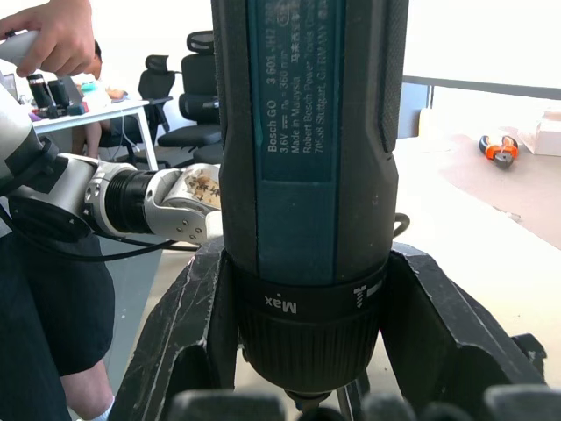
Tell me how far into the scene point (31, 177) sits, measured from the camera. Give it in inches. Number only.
10.8
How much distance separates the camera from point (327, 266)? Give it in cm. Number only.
6.8
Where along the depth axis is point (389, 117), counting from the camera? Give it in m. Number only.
0.063
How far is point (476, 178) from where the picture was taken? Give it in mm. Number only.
478
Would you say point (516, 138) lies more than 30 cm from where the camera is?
Yes.
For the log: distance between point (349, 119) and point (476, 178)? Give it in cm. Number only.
49.4
